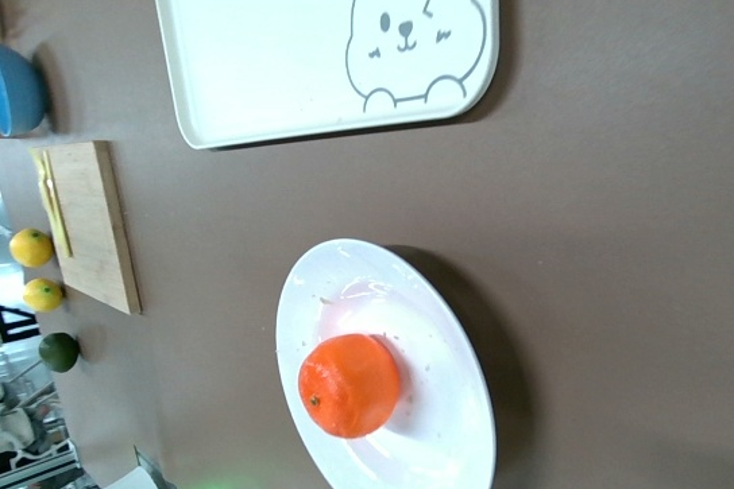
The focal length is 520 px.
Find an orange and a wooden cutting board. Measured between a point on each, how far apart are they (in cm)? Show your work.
Orange: at (348, 387), depth: about 34.8 cm
Wooden cutting board: at (97, 270), depth: about 80.1 cm
Difference in the image plane: about 48.0 cm
Depth difference = 80.1 - 34.8 = 45.3 cm
Straight-line distance = sqrt(difference in the image plane^2 + depth difference^2) = sqrt(48.0^2 + 45.3^2) = 66.0 cm
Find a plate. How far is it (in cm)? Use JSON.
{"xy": [418, 474], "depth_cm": 39.1}
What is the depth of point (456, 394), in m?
0.347
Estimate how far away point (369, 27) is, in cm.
32.7
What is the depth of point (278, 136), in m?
0.409
